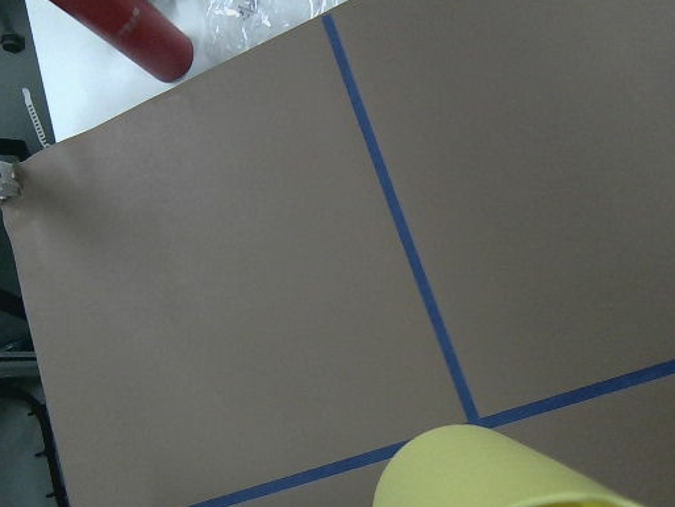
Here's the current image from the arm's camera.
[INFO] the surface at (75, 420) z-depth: 59.8 centimeters.
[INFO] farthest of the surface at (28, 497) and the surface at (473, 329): The surface at (28, 497).
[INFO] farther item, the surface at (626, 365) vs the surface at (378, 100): The surface at (378, 100).
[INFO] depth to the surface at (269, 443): 53.5 centimeters.
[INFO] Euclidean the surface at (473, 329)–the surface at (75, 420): 39.5 centimeters.
